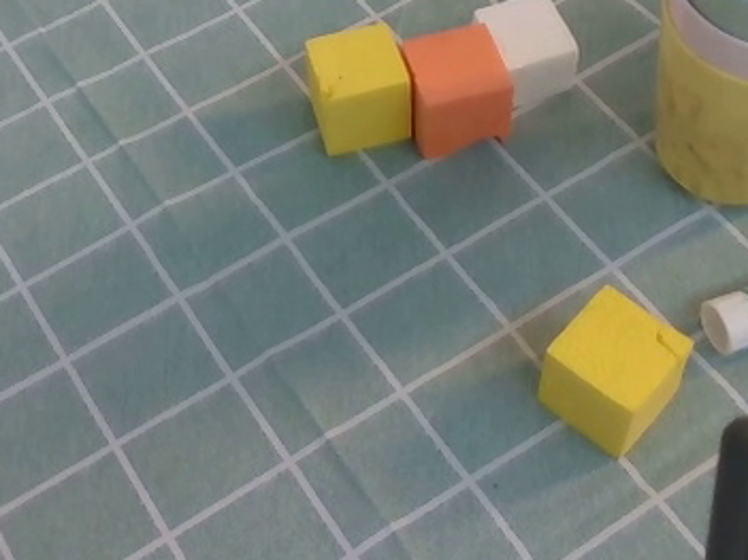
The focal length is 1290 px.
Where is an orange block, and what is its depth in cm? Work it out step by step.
Location: (461, 79)
Opposite edges: (445, 33), (471, 143)
Span in pixels = sqrt((471 - 445)^2 + (143 - 33)^2) = 113 px
Real span: about 4.5 cm
Depth = focal length * real span / span in pixels = 1290 * 4.5 / 113 = 51.4 cm
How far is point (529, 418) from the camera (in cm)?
45.3
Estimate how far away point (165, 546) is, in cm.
43.3
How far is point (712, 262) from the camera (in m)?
0.49
